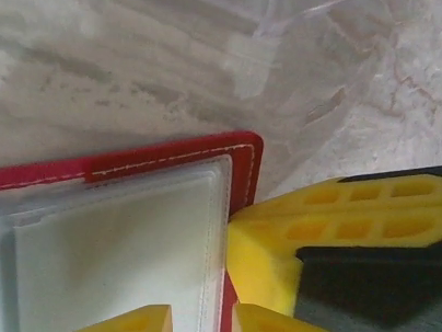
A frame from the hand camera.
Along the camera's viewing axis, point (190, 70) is 10.7 centimeters out.
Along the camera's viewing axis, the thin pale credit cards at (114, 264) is 9.9 centimeters out.
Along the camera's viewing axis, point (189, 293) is 12.0 centimeters out.
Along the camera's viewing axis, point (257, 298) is 10.9 centimeters out.
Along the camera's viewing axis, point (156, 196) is 10.3 centimeters out.
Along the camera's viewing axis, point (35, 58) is 8.0 centimeters out.
